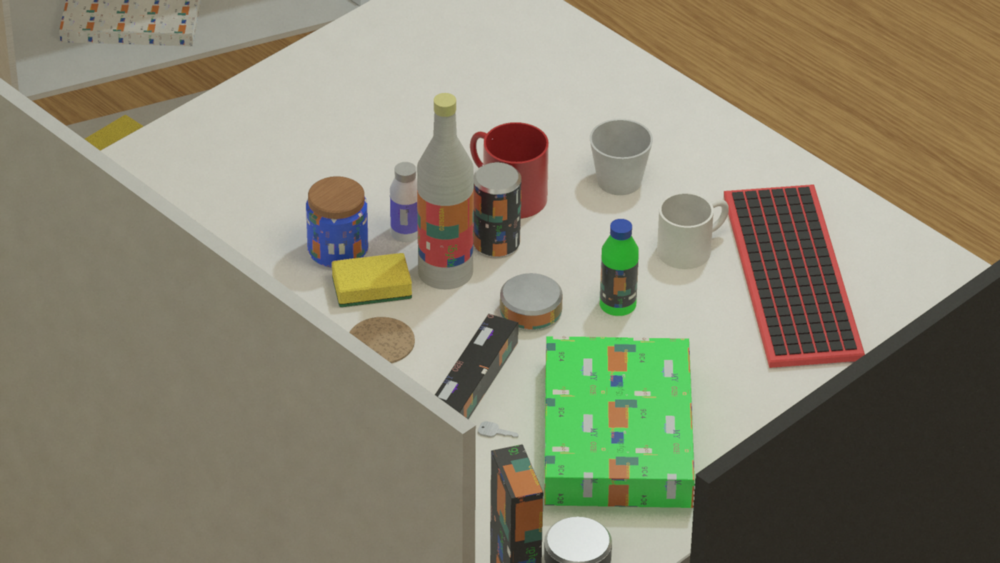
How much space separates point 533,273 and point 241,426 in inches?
25.46

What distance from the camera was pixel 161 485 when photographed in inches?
168.51

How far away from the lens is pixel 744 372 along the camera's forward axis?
175.14 inches

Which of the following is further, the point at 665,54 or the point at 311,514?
the point at 665,54

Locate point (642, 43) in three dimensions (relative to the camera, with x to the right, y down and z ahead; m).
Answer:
(0.261, -0.436, 6.111)

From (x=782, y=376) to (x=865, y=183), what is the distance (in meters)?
1.427

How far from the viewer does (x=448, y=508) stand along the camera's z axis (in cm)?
375.8

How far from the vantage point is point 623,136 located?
15.543 ft

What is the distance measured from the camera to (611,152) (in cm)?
474.9

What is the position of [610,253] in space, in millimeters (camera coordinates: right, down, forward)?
(148, -37, 4467)

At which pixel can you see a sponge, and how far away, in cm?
[371,280], 453.6 cm

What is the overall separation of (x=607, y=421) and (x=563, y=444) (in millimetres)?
71

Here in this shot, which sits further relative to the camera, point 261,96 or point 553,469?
point 261,96

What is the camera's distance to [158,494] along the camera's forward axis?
14.102ft

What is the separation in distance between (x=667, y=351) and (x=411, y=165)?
463 mm

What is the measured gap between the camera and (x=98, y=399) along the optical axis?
429.6cm

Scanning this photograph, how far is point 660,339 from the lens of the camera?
14.499ft

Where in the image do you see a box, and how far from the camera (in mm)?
(479, 364), 4399 mm

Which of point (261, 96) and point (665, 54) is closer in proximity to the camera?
point (261, 96)
